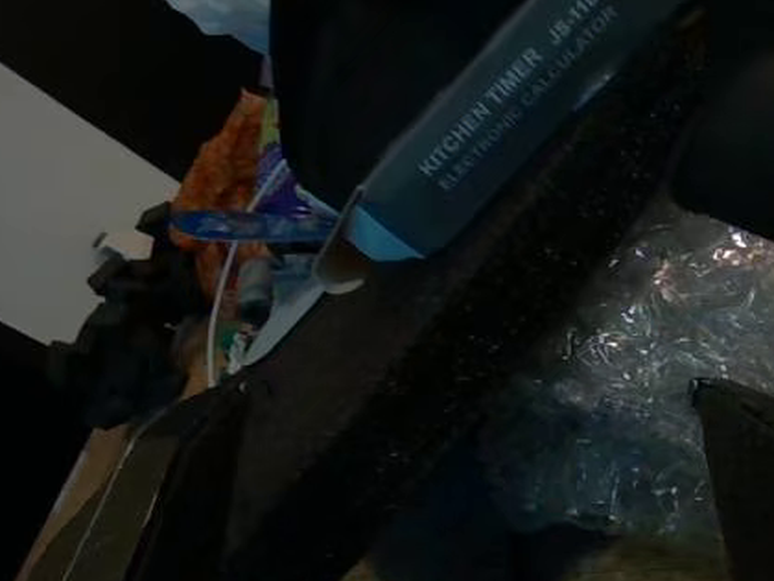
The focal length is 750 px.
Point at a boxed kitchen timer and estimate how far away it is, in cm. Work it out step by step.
Pixel: (535, 83)
Opposite edges: (482, 52), (560, 122)
Apparent size = √((560 - 482)² + (122 - 52)²) = 105 px
Real size ≈ 2.1 cm
Distance from the camera = focal length · real size / apparent size = 750 · 2.1 / 105 = 15.0 cm
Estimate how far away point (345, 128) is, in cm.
27.3
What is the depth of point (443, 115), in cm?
15.7
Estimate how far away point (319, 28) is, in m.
0.28
